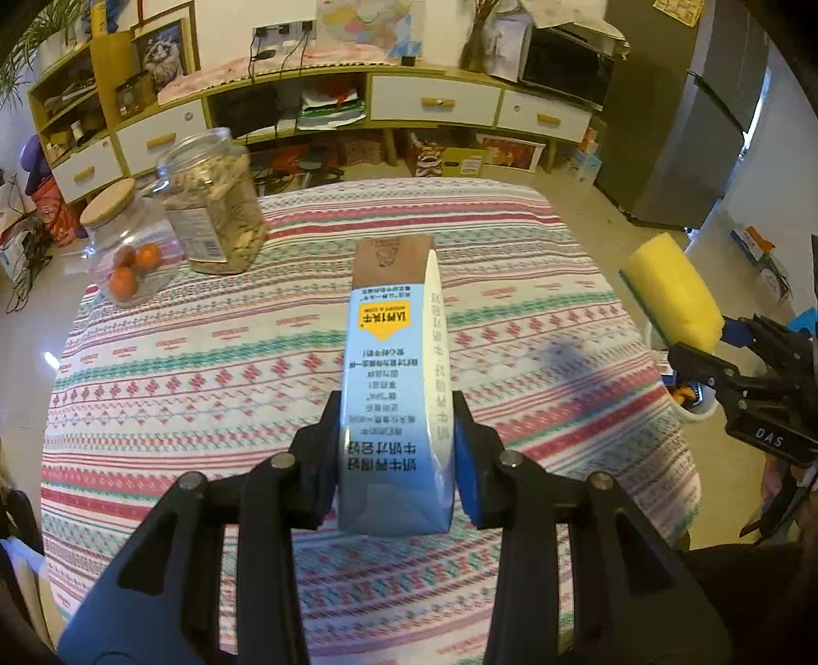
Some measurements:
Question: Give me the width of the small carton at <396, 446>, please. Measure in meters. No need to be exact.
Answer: 0.04

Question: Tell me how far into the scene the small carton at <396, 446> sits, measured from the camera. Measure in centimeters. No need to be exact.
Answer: 9

